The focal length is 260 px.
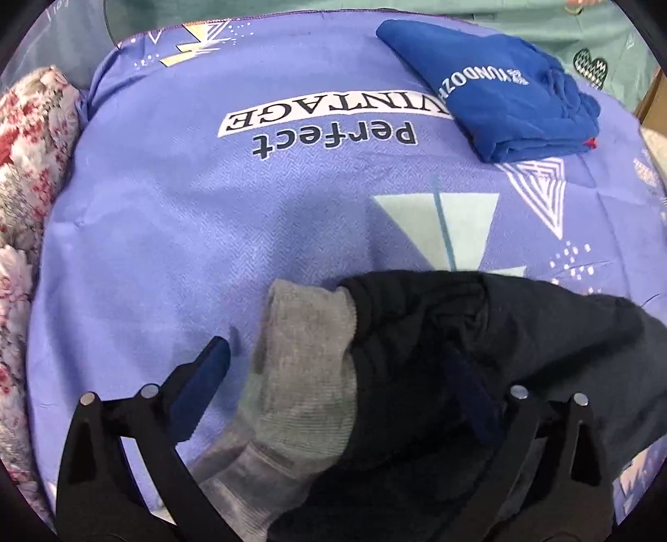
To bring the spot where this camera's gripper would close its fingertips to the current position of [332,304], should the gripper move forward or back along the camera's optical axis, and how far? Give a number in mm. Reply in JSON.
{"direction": "back", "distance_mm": 35}

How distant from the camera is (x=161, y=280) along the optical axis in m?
0.112

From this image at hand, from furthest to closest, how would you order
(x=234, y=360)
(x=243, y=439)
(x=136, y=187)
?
(x=136, y=187) > (x=234, y=360) > (x=243, y=439)

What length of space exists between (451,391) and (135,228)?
0.607 feet

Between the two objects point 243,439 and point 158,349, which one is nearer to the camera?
point 243,439

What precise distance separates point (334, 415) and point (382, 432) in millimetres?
21

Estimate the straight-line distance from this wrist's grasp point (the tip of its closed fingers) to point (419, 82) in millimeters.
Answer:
180

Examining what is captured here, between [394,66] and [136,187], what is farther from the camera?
[394,66]

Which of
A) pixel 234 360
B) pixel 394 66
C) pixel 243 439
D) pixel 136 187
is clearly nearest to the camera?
pixel 243 439

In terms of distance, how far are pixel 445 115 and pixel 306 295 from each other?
5.38 inches

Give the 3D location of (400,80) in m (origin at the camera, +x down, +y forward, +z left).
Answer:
(-0.132, 0.144, -0.048)

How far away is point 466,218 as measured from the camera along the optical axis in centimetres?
12.0

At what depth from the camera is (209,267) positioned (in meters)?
0.113

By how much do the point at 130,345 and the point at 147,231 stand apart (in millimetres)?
65

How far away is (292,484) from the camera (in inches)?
2.95

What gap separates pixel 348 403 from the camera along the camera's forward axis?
0.083 metres

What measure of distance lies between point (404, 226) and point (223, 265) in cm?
8.7

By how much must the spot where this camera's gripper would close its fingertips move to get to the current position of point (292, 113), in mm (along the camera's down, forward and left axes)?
(-125, 2, 24)

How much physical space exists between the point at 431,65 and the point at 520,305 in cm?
17.7

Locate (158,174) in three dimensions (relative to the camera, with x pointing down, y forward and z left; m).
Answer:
(-0.058, 0.128, 0.112)

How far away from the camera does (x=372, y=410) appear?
8.4 cm

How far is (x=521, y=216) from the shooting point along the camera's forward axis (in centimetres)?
12.1

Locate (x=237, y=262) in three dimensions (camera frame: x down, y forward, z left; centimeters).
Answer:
(-0.1, 11.3, 4.4)

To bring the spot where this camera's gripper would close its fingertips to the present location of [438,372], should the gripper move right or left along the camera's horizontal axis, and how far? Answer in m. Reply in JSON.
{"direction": "right", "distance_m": 0.043}

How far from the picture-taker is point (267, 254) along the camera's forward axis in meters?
0.114

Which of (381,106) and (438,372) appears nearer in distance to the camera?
(438,372)

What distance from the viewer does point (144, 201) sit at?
125mm
